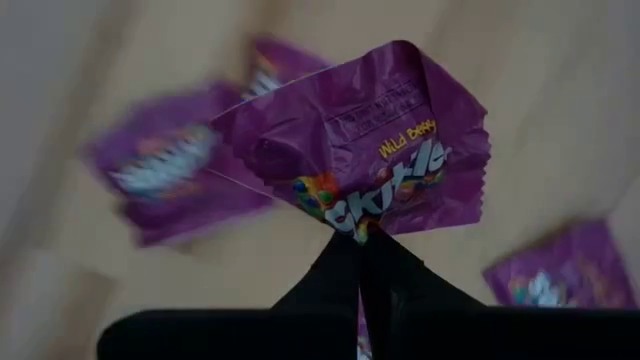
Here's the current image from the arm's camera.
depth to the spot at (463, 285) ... 0.181 metres
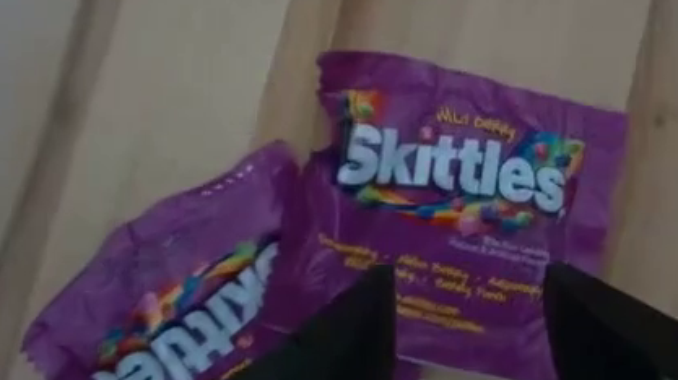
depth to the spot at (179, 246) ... 0.134 metres
